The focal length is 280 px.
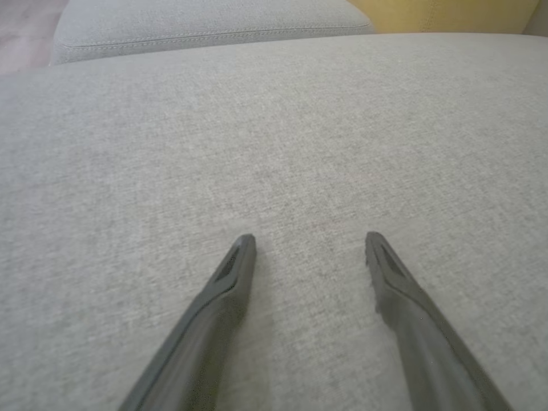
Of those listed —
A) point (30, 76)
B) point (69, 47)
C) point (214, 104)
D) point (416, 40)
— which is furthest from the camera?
point (69, 47)

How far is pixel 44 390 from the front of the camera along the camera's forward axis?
78 millimetres

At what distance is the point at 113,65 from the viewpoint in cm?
23.2

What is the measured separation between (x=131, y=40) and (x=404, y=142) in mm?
422

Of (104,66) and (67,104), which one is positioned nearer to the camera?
(67,104)

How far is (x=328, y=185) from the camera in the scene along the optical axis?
0.125m

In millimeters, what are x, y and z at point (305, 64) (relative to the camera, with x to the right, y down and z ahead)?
(25, -110, 220)

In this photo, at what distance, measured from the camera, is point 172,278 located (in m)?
0.098

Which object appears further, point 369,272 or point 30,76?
point 30,76

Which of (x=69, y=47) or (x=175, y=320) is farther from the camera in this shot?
(x=69, y=47)

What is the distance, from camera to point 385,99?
178 millimetres

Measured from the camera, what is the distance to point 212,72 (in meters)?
0.213

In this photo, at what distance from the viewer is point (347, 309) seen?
0.089 meters

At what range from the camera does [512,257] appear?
100mm

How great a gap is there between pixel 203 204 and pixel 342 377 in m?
0.082

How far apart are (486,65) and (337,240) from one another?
0.246m

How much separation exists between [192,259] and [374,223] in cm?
7.2

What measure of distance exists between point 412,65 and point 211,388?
256mm

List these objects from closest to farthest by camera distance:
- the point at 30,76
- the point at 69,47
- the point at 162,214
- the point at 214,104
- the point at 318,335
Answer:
1. the point at 318,335
2. the point at 162,214
3. the point at 214,104
4. the point at 30,76
5. the point at 69,47

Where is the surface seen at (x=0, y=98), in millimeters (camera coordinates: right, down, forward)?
(-179, -70, 198)

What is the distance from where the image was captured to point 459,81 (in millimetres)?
200

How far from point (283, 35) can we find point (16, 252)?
1.552 ft

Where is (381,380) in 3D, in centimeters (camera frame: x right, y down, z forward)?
(3.1, 5.2, 7.6)
